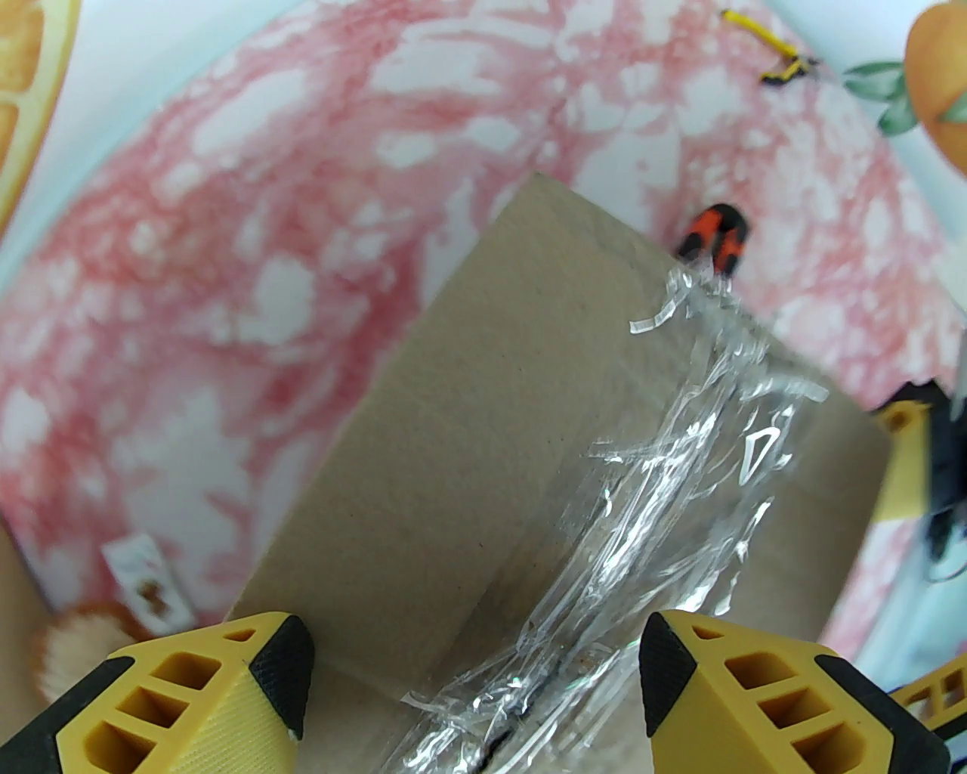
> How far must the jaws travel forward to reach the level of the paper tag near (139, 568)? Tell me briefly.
Close to 94 mm.
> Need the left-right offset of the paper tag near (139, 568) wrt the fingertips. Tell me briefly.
Estimate: 169 mm to the left.
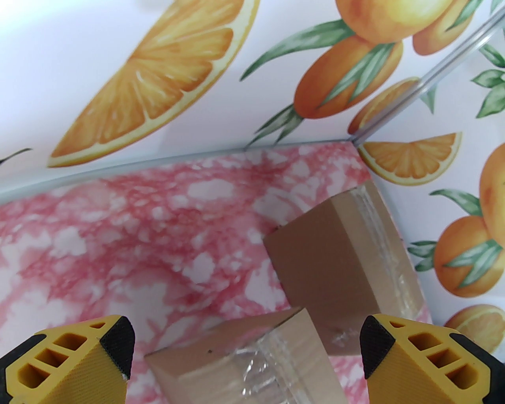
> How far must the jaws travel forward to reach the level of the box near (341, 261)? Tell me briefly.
Close to 182 mm.
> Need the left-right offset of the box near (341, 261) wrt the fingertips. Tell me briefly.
Estimate: 133 mm to the right.
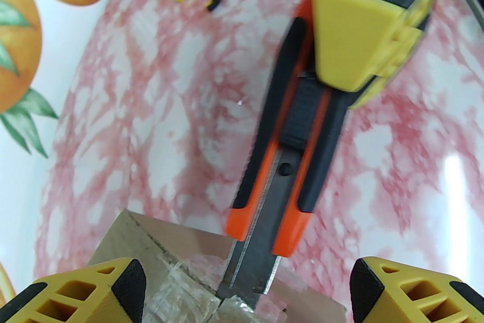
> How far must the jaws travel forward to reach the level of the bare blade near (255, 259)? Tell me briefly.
Close to 18 mm.
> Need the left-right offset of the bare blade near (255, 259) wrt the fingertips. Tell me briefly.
Estimate: 10 mm to the right.
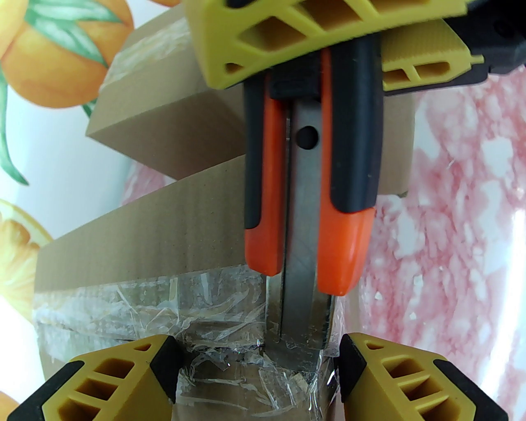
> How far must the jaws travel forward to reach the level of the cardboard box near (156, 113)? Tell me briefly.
Close to 98 mm.
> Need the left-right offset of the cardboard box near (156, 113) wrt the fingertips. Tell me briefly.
Estimate: 49 mm to the left.
